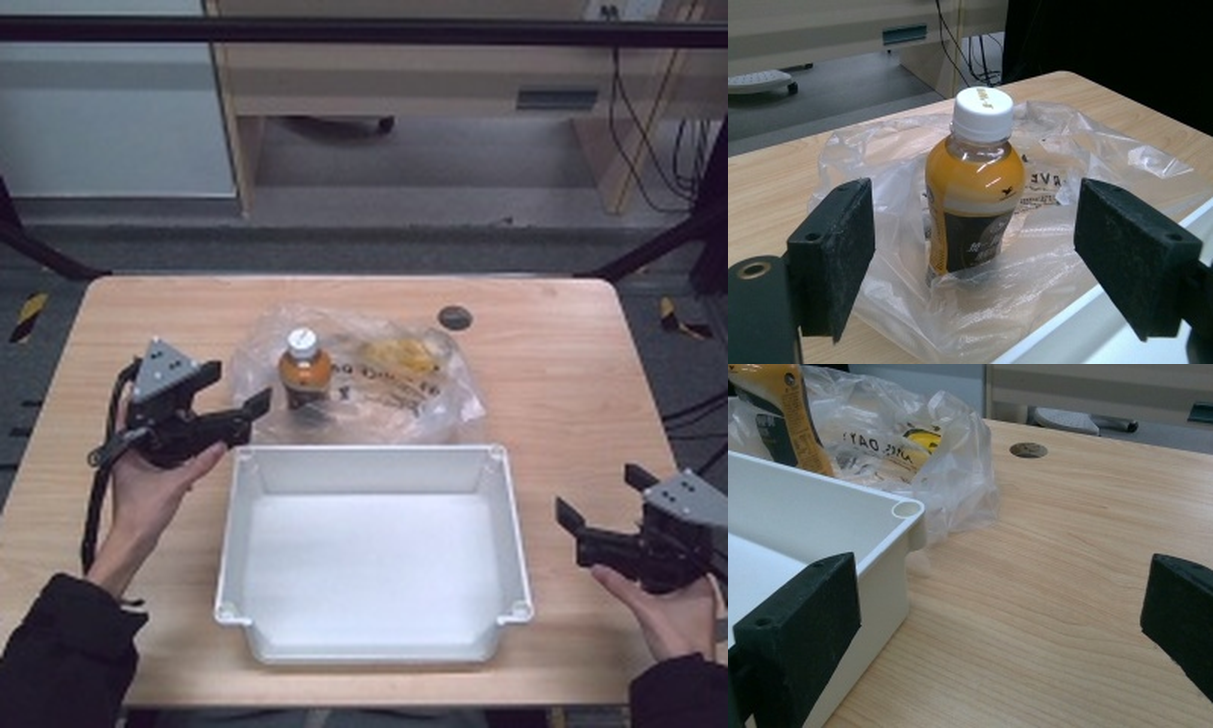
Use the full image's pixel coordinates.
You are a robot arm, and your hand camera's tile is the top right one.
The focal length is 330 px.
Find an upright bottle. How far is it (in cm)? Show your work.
Position in the image: (972, 185)
Opposite edges: (925, 185), (1023, 182)
Span in the image = √((1023 − 925)² + (185 − 182)²) = 98 px
True span ≈ 5.4 cm
Distance = focal length × true span ÷ span in the image = 330 × 5.4 ÷ 98 = 18.2 cm
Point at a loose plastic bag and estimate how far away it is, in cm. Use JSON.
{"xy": [1088, 160], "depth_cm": 33.3}
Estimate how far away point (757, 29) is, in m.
1.15
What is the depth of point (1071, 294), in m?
0.18
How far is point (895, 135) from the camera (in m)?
0.29
